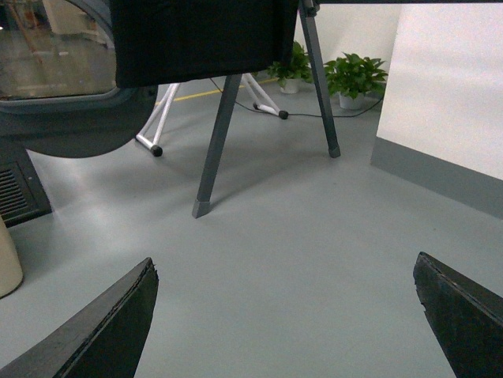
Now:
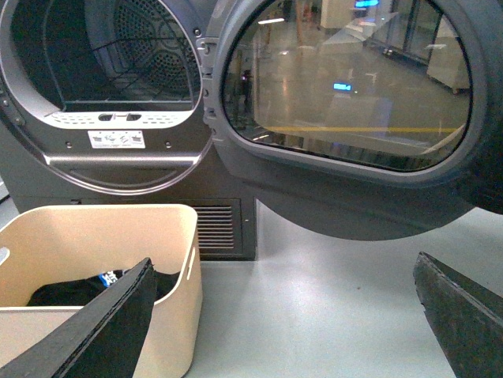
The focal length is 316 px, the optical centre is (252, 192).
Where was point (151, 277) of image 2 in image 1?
on the gripper
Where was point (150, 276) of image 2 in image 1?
on the gripper
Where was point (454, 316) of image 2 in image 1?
on the gripper
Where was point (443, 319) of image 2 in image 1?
on the gripper
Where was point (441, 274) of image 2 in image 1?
on the gripper
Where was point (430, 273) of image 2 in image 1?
on the gripper
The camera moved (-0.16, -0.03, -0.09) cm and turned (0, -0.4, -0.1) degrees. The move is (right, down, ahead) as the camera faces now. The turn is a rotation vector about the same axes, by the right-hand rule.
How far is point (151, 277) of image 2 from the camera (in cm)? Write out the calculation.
Same point in image 1: it moves with the camera, so can't triangulate
Depth ≈ 9.8 cm
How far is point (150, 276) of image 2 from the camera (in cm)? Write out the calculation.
Same point in image 1: it moves with the camera, so can't triangulate
Depth ≈ 9.6 cm
